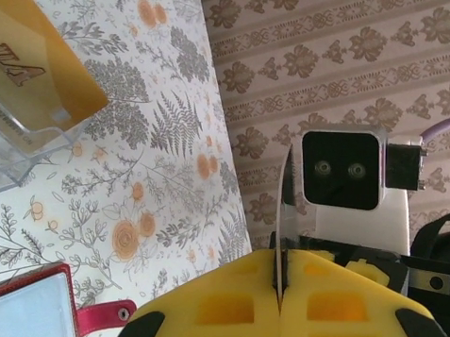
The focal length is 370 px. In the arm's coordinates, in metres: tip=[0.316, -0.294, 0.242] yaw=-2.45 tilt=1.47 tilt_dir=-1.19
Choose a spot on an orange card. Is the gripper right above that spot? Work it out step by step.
Orange card: pixel (33, 63)
Spot straight below the gripper: left of the image
Gap right in the image ≈ -0.027 m (measured parallel to the ground, though from here the point appears right of the landing spot)
Gap up in the image ≈ 0.120 m
Image right, in the arm's axes = (cos(yaw), sin(yaw)) = (cos(-2.45), sin(-2.45)) = (-0.770, -0.638)
Image up, in the arm's axes = (-sin(yaw), cos(yaw)) = (0.638, -0.770)
Move = gap right × image right + gap up × image up = -0.027 × (-0.770, -0.638) + 0.120 × (0.638, -0.770) = (0.097, -0.075) m
Target = tip + move = (0.316, -0.294) + (0.097, -0.075) = (0.413, -0.369) m
Length of the move = √(0.097² + (-0.075)²) = 0.123 m
Lined up (within 0.02 m)? 0.123 ≥ 0.02, so no
